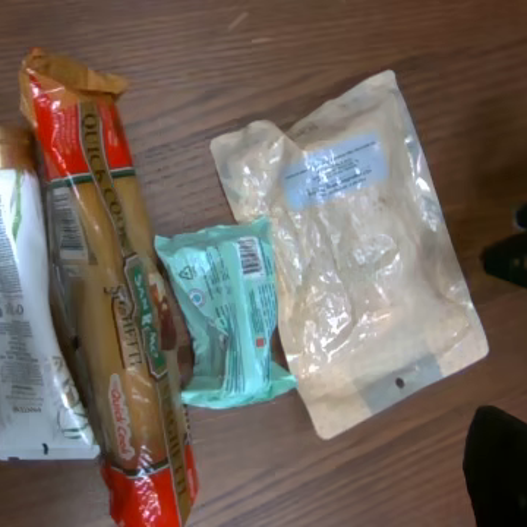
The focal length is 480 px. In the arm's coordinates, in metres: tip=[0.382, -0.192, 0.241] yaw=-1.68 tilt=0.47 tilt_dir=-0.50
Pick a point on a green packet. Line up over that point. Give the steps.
Green packet: pixel (220, 256)
Spot straight below the gripper: (142, 314)
Gap right in the image ~ 0.053 m
Gap up in the image ~ 0.035 m
Image right, in the arm's axes = (cos(yaw), sin(yaw)) = (cos(-1.68), sin(-1.68)) = (-0.109, -0.994)
Image up, in the arm's axes = (-sin(yaw), cos(yaw)) = (0.994, -0.109)
Move = gap right * image right + gap up * image up = 0.053 * (-0.109, -0.994) + 0.035 * (0.994, -0.109) = (0.029, -0.056) m
Goal = tip + move = (0.382, -0.192) + (0.029, -0.056) = (0.411, -0.248) m
Length of the move = sqrt(0.029**2 + (-0.056)**2) = 0.063 m
Lined up before the move (within 0.02 m)? 0.063 >= 0.02, so no
